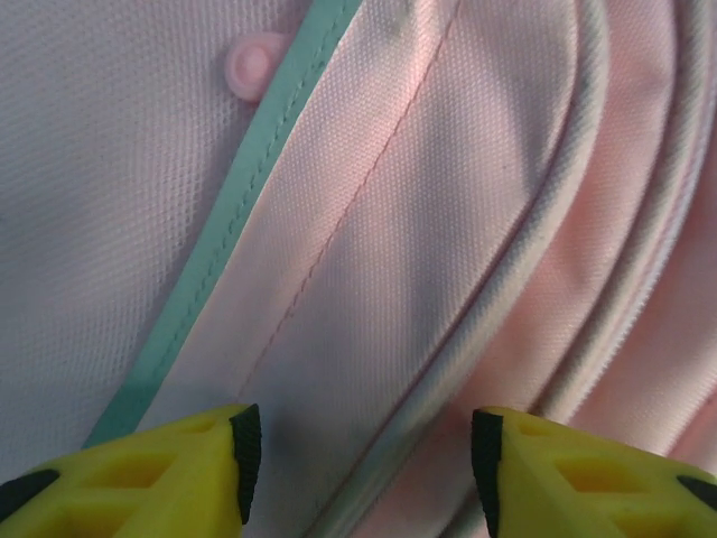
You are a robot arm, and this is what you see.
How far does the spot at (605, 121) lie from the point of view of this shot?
Approx. 9.5 centimeters.
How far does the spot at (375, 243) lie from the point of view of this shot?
Approx. 9.4 centimeters.
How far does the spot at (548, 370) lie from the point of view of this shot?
Approx. 9.9 centimeters.
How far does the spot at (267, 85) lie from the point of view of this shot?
Approx. 9.1 centimeters.
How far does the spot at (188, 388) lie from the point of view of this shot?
Approx. 9.9 centimeters.
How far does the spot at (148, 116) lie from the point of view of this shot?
Approx. 9.2 centimeters.
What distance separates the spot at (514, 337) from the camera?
Approx. 9.8 centimeters.
